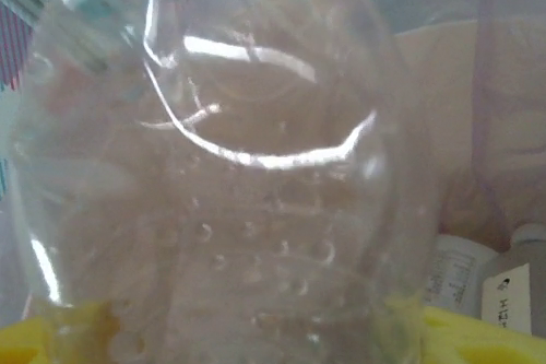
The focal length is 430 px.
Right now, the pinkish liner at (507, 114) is 193 millimetres from the gripper tips.
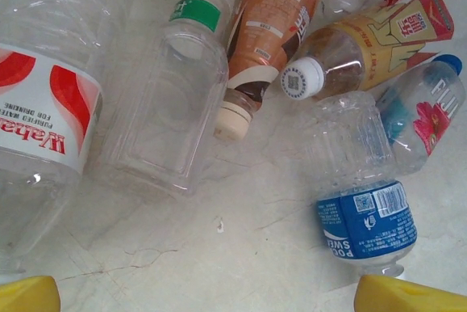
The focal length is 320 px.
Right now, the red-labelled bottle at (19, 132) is 109 millimetres from the gripper tips.
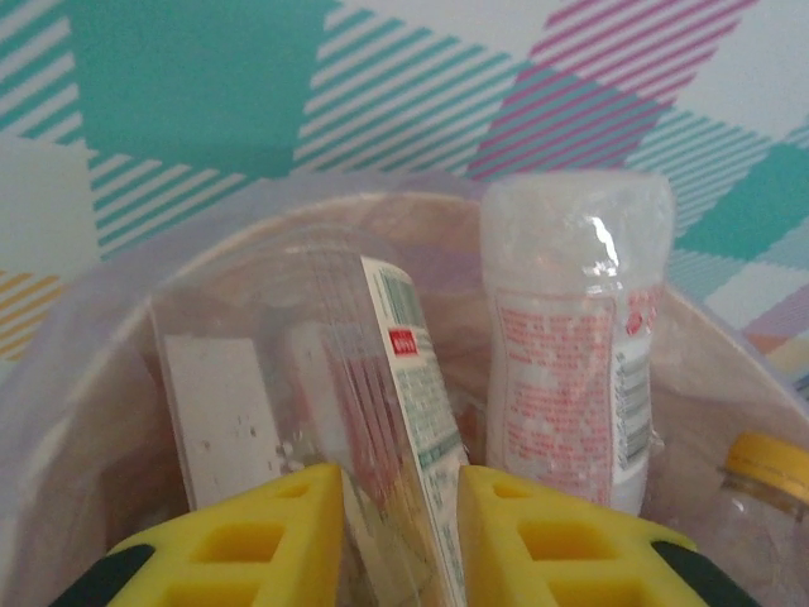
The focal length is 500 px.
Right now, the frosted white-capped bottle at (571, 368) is 75 millimetres from the gripper tips.
